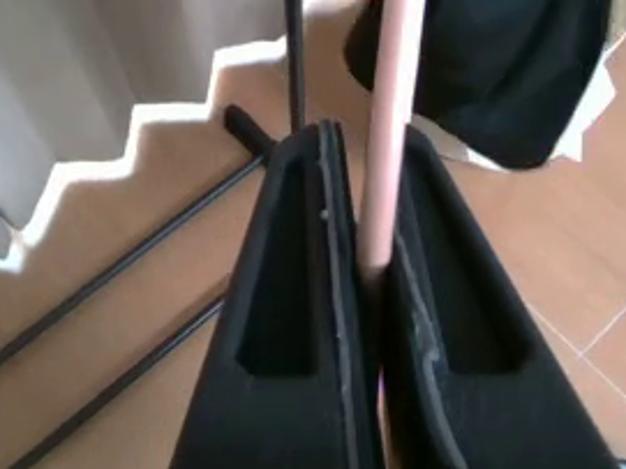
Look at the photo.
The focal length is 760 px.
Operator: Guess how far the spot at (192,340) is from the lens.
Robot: 1.28m
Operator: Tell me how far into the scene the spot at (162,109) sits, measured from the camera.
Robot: 1.46m
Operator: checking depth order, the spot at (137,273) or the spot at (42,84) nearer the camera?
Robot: The spot at (42,84)
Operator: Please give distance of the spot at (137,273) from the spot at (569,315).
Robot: 0.75m
